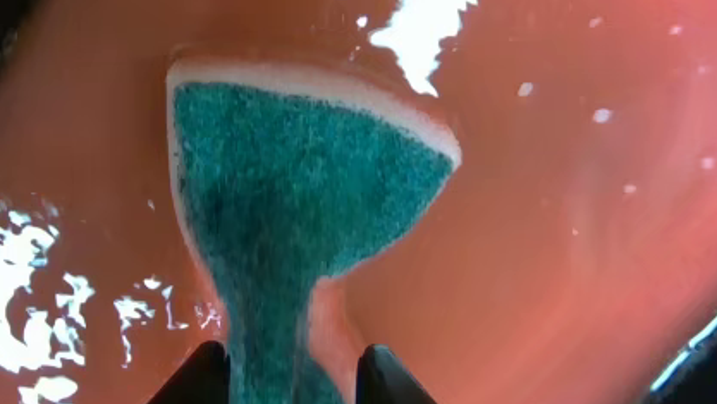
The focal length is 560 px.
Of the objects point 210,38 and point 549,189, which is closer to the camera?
point 210,38

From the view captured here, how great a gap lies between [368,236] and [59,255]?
6.7cm

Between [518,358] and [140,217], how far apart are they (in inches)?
3.87

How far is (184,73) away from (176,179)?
0.022 meters

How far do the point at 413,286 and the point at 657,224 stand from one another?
5.9 centimetres

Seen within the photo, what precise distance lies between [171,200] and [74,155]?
21 mm

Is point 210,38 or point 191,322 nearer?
point 210,38

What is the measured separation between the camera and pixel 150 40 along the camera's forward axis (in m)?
0.102

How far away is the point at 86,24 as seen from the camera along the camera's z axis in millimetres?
98

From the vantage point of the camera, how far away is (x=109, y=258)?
0.117 m

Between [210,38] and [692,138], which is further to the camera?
[692,138]

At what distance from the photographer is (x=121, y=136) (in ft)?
0.354

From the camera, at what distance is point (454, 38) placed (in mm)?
114

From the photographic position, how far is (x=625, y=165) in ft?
0.433

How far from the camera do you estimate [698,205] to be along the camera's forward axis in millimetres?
139

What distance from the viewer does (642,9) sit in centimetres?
11.9

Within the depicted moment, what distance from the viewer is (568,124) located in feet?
0.413

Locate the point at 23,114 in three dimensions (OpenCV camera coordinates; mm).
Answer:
(-66, -17, 102)

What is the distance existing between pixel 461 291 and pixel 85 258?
8.6cm

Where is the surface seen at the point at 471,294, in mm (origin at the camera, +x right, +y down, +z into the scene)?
(26, 22, 138)

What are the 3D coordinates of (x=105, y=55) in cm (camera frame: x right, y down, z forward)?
(-4.9, -2.8, 10.1)
